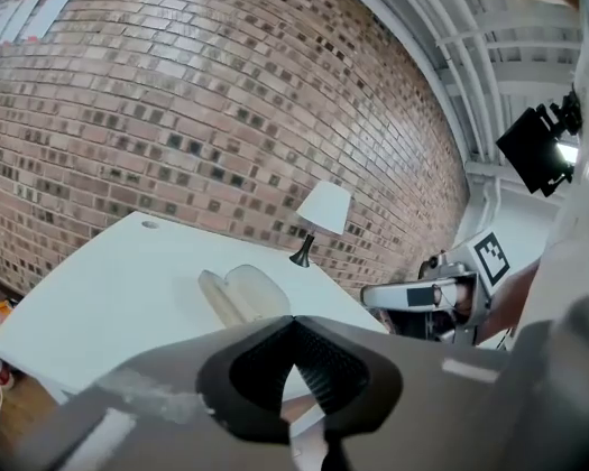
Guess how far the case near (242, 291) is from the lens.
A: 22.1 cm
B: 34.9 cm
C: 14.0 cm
B
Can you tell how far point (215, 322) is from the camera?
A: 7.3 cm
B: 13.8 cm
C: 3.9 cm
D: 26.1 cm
D
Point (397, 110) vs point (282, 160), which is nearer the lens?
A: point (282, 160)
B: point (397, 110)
A
